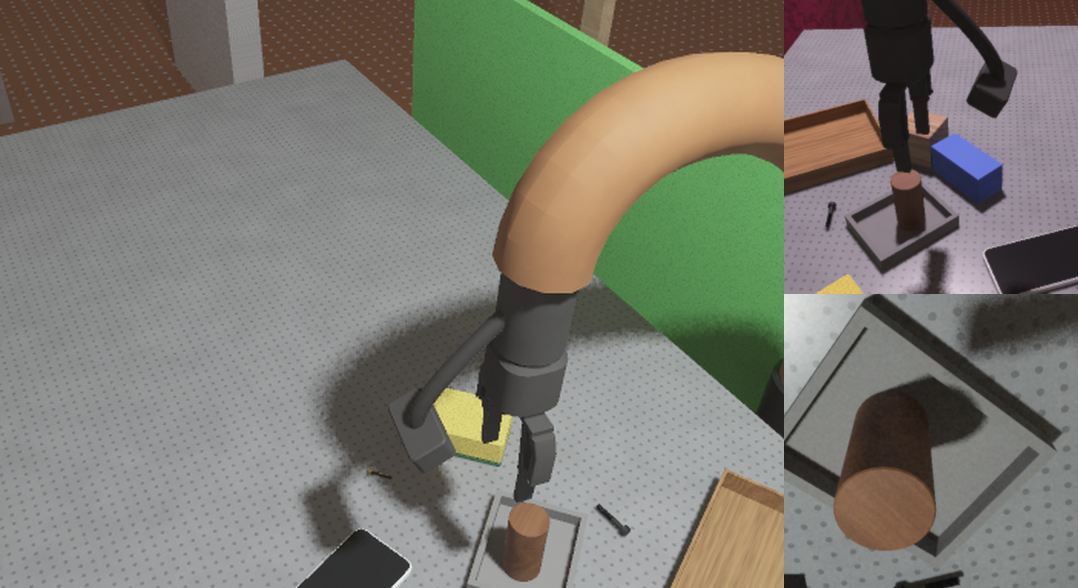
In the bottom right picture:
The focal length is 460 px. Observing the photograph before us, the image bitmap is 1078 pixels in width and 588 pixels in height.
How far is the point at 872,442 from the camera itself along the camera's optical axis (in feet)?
0.585

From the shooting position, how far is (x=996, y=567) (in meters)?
0.286

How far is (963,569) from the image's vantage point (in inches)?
11.25

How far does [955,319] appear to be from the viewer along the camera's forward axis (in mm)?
214

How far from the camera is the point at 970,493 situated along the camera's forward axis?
256 millimetres

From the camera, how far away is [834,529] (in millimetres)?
268

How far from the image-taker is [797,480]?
23.1 cm

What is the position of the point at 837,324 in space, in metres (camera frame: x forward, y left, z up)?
(0.213, 0.044, 0.054)

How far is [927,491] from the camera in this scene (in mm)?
165

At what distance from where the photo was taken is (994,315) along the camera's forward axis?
0.703 ft
